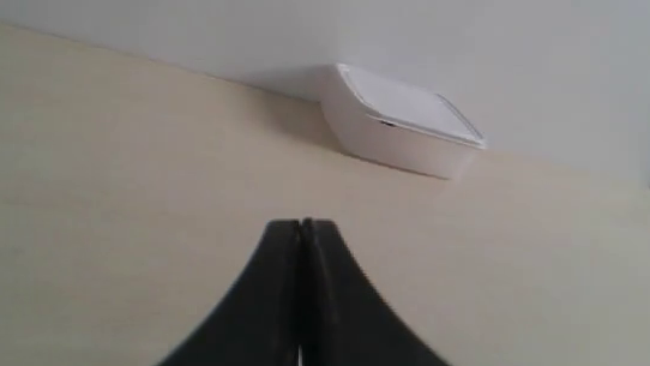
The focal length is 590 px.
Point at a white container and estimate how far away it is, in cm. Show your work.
Location: (399, 125)
Endpoints: (321, 99), (477, 151)
Span in the image = sqrt((477 - 321)^2 + (151 - 99)^2) = 164 px
True span ≈ 19.9 cm
Distance = focal length * true span / span in the image = 590 * 19.9 / 164 = 71.6 cm
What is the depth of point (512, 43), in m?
0.801
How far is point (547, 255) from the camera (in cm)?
66.2
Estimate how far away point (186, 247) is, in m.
0.436
